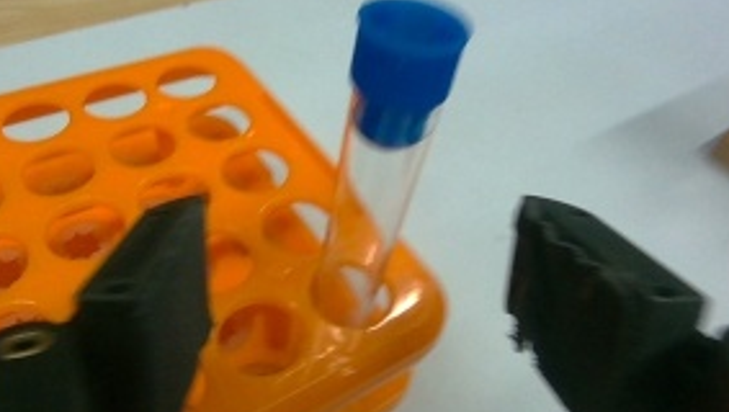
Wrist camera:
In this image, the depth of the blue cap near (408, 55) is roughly 7.7 centimeters.
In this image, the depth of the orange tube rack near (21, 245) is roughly 12.0 centimeters.
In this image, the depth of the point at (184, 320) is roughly 7.7 centimeters.
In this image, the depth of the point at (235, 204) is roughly 13.8 centimeters.
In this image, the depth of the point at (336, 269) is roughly 11.7 centimeters.
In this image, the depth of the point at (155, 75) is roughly 16.8 centimeters.
